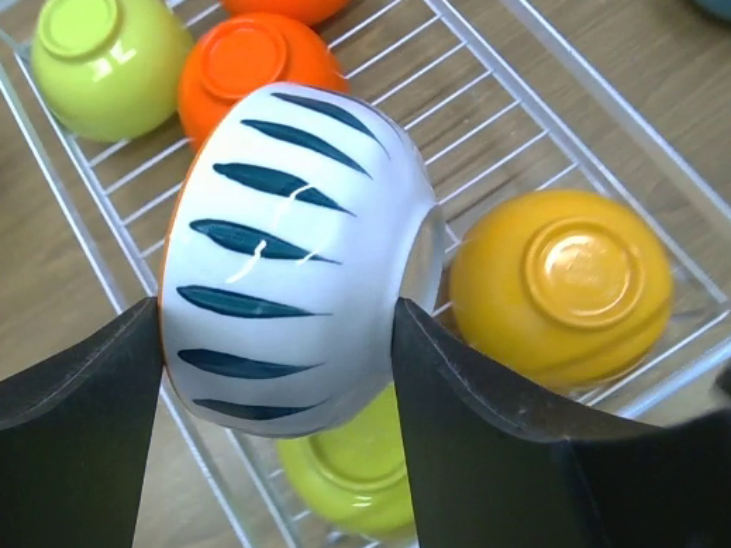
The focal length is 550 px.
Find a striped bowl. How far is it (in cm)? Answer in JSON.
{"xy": [306, 223], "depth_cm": 13.0}
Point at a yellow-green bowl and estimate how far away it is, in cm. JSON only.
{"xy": [111, 47], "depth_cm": 33.4}
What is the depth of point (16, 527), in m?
0.071
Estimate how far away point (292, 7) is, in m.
0.355
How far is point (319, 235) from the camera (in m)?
0.130
